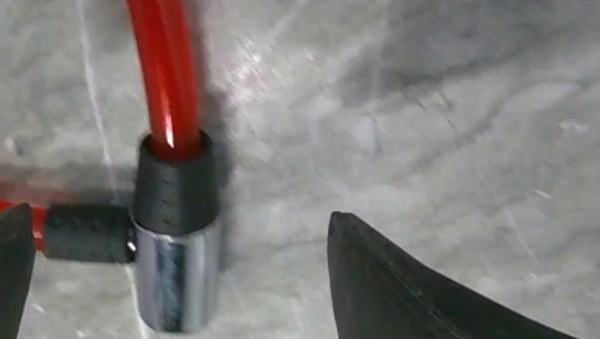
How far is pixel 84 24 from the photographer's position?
167mm

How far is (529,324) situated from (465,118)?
92 millimetres

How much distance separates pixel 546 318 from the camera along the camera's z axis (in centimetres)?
21.5

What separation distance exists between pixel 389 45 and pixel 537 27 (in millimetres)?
33

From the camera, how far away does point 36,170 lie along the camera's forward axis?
19.5 cm

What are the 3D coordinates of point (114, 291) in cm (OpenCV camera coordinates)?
(-6.3, 4.1, 22.2)

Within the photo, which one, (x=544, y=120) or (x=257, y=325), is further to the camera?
(x=257, y=325)

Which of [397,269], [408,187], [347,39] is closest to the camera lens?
[397,269]

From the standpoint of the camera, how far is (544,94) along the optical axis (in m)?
0.173

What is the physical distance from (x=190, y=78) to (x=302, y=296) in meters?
0.086

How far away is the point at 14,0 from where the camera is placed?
0.538ft

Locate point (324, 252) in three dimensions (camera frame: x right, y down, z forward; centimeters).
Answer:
(0.6, 2.5, 20.6)

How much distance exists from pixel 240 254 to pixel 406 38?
84mm

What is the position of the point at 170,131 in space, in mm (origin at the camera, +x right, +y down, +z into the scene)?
(-33, -10, 166)

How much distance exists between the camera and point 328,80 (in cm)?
17.3

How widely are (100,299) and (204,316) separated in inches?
1.98

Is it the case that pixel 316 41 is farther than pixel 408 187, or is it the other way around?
pixel 408 187

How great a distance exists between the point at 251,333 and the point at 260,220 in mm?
49

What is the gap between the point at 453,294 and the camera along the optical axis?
0.100 meters

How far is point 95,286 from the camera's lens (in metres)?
0.221

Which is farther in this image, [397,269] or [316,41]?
[316,41]

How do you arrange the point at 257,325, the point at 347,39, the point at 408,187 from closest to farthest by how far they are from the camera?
the point at 347,39
the point at 408,187
the point at 257,325

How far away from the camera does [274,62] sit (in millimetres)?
171
